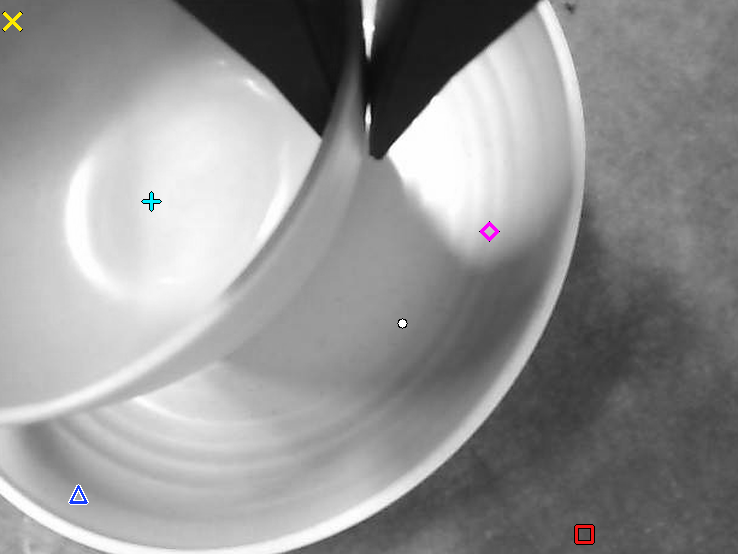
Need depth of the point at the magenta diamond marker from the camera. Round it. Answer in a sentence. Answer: The camera's distance to the point at the magenta diamond marker comes out to 14 cm.
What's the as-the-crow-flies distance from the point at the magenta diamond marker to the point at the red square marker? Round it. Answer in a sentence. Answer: The real-world distance between the point at the magenta diamond marker and the point at the red square marker is approximately 8 cm.
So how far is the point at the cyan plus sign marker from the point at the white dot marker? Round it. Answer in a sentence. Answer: The segment joining the point at the cyan plus sign marker and the point at the white dot marker has a length of 8 cm.
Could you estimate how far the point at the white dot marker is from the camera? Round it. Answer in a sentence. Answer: From the viewpoint of this photo, the point at the white dot marker is 15 cm away.
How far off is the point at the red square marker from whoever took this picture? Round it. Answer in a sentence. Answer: By my estimate, the point at the red square marker is 14 cm from the camera.
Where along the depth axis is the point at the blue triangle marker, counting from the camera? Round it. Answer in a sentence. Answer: The point at the blue triangle marker is at a depth of 14 cm.
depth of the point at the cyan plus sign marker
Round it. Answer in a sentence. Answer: Seen from the camera, the point at the cyan plus sign marker lies at a depth of 16 cm.
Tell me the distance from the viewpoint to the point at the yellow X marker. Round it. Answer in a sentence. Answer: The range from the camera to the point at the yellow X marker is 14 cm.
